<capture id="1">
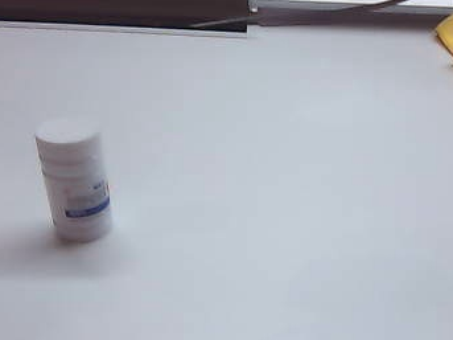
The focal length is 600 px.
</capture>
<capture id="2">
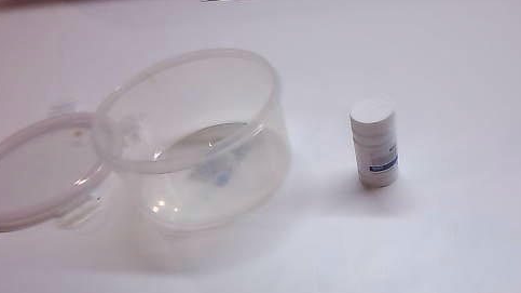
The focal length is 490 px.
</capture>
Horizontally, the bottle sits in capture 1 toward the left.
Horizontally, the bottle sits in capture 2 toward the right.
